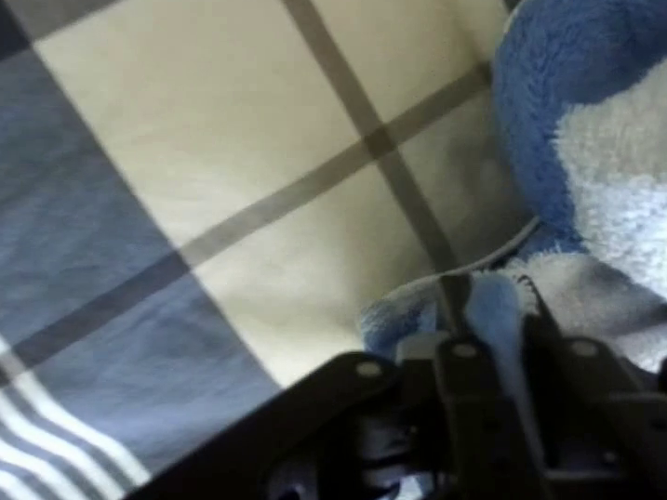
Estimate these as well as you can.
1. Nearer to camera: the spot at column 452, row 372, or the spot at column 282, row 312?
The spot at column 452, row 372.
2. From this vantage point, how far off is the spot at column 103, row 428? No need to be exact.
About 25cm.
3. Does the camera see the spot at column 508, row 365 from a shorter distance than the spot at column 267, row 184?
Yes.
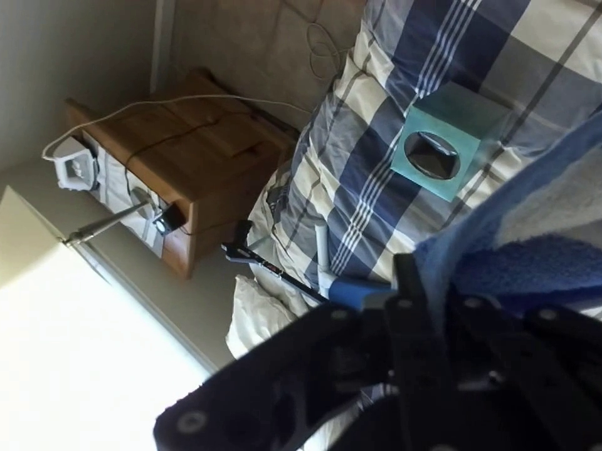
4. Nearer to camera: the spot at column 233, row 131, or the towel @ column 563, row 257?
The towel @ column 563, row 257.
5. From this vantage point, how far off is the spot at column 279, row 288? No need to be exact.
About 127cm.
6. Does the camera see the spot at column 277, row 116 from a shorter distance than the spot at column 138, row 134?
No.
